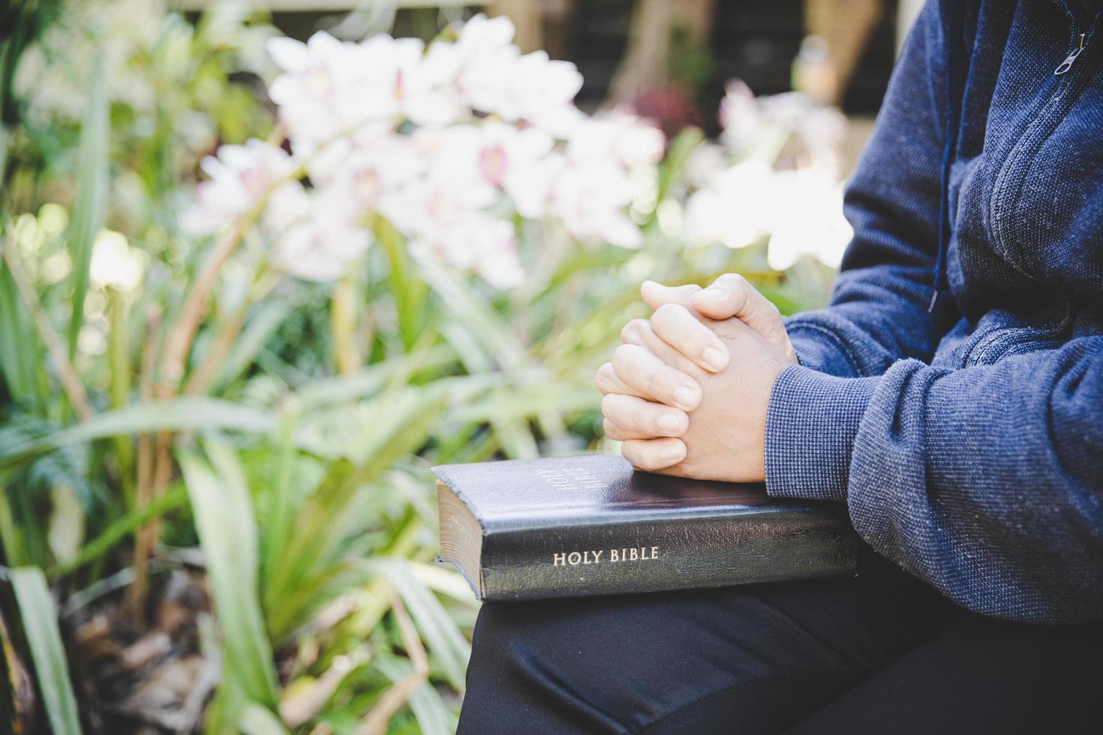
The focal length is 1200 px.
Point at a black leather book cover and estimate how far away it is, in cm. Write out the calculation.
Position in the image: (626, 530)
Edge pixels: (440, 520), (854, 540)
Size in the image = sqrt((854 - 440)^2 + (540 - 520)^2) = 414 px
Real size ≈ 20.6 cm
Distance from the camera = focal length * real size / size in the image = 1200 * 20.6 / 414 = 59.7 cm
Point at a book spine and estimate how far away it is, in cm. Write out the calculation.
Position in the image: (666, 556)
Edge pixels: (485, 565), (855, 542)
Size in the image = sqrt((855 - 485)^2 + (565 - 542)^2) = 371 px
Real size ≈ 18.3 cm
Distance from the camera = focal length * real size / size in the image = 1200 * 18.3 / 371 = 59.2 cm
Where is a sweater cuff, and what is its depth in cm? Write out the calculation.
Position in the image: (813, 432)
Edge pixels: (795, 497), (828, 375)
Size in the image = sqrt((828 - 795)^2 + (497 - 375)^2) = 126 px
Real size ≈ 6.5 cm
Distance from the camera = focal length * real size / size in the image = 1200 * 6.5 / 126 = 61.9 cm
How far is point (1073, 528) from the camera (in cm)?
55.1
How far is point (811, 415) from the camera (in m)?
0.623
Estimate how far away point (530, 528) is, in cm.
56.9
